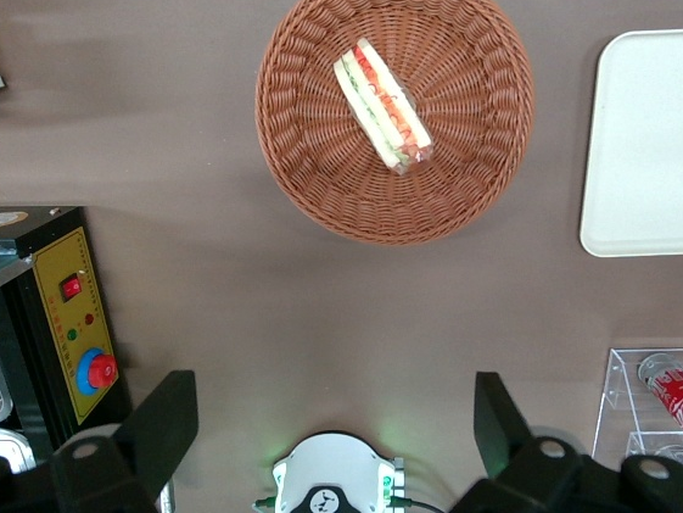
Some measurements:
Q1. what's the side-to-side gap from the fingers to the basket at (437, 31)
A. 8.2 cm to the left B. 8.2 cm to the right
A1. B.

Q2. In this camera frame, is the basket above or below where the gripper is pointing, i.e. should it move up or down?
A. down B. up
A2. B.

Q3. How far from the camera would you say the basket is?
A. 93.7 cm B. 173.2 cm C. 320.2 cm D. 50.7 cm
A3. D.

